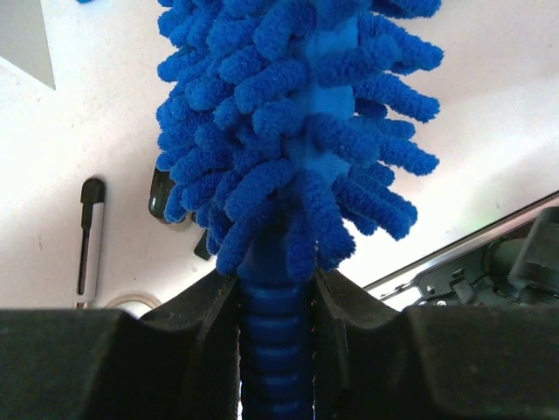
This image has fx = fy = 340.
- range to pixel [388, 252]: 15 inches
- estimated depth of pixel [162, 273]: 16 inches
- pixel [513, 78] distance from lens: 16 inches
